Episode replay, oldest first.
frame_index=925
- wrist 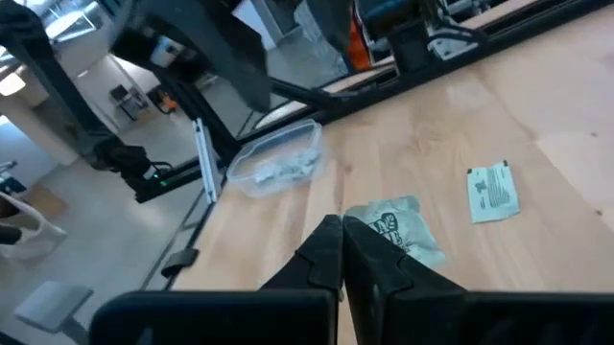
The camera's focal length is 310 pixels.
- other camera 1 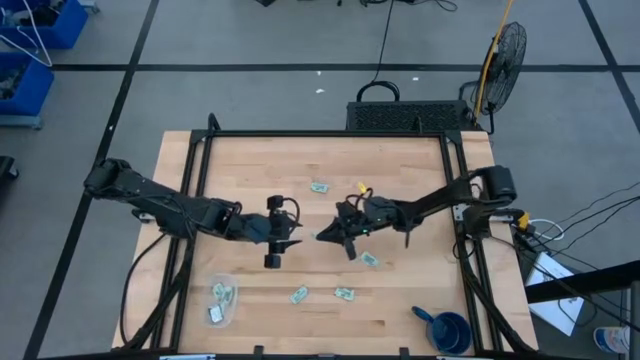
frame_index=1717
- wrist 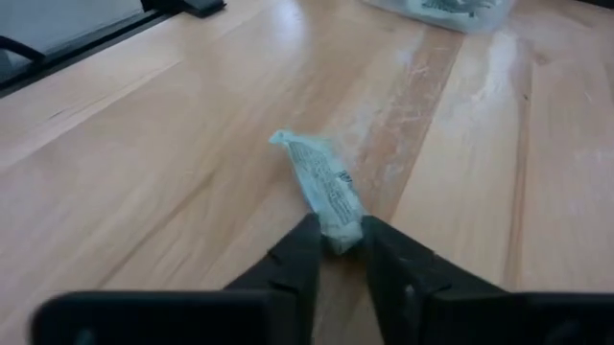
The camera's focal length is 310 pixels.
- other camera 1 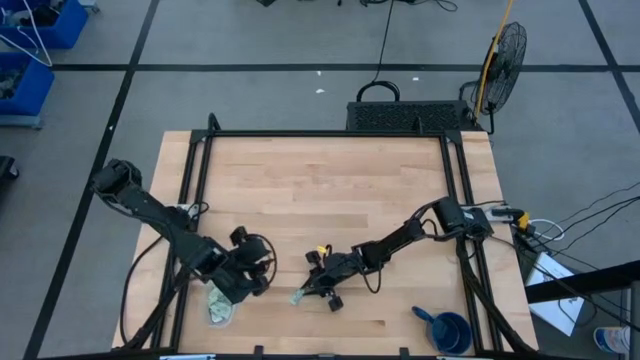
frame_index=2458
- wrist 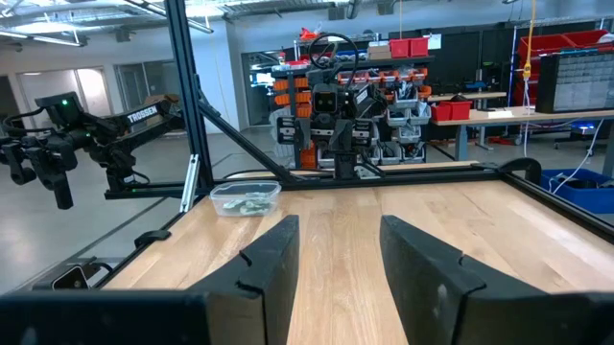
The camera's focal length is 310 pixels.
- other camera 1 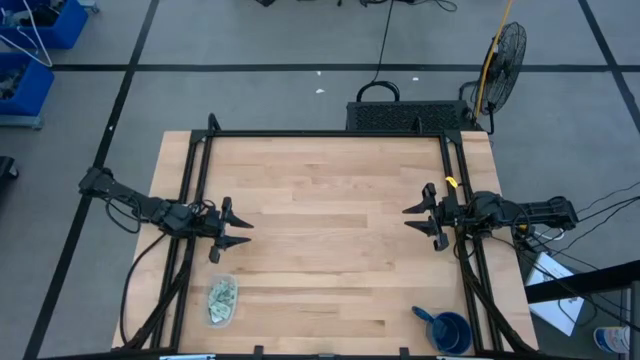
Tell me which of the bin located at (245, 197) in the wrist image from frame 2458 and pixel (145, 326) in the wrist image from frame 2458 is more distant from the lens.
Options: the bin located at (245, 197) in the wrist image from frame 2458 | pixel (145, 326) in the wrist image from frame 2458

the bin located at (245, 197) in the wrist image from frame 2458

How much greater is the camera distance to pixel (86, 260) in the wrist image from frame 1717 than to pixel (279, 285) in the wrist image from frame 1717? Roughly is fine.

1 in

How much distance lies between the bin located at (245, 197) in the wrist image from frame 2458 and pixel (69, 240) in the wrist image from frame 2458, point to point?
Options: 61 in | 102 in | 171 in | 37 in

102 in

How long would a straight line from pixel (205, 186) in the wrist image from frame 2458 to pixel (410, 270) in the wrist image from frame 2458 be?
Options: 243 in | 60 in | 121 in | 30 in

30 in

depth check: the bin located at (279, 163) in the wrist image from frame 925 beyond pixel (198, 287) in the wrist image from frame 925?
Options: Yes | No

Yes

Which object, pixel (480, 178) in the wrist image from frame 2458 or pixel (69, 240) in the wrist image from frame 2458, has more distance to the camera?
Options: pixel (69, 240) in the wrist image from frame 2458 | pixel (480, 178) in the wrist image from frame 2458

pixel (69, 240) in the wrist image from frame 2458

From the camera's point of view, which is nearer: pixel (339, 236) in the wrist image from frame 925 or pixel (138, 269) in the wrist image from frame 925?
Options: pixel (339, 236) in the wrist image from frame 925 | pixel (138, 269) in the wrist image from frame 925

pixel (339, 236) in the wrist image from frame 925

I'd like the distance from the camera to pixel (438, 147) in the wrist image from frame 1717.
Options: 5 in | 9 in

5 in

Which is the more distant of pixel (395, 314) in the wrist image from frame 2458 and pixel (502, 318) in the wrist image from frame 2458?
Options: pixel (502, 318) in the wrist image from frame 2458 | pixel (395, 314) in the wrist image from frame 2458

pixel (395, 314) in the wrist image from frame 2458

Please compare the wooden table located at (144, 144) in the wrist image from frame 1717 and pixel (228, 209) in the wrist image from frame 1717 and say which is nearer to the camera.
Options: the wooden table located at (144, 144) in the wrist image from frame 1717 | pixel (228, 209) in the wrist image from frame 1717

pixel (228, 209) in the wrist image from frame 1717

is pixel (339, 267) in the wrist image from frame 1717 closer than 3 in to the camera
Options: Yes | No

No

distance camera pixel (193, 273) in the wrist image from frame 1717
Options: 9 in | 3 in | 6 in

3 in

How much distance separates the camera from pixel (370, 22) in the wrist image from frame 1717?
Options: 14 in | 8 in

8 in

